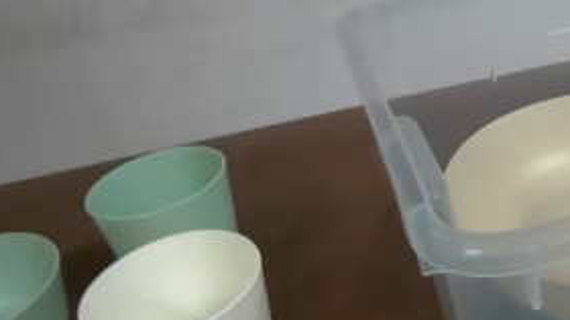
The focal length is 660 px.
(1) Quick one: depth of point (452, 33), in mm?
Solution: Somewhere near 412 mm.
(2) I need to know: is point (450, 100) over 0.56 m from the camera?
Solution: nope
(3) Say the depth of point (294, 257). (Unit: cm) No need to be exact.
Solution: Looks like 44 cm.
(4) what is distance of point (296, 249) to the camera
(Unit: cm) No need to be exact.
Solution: Estimated at 45 cm.
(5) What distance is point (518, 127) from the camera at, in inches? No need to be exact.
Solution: About 16 in.
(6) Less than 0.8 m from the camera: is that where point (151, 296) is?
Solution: yep
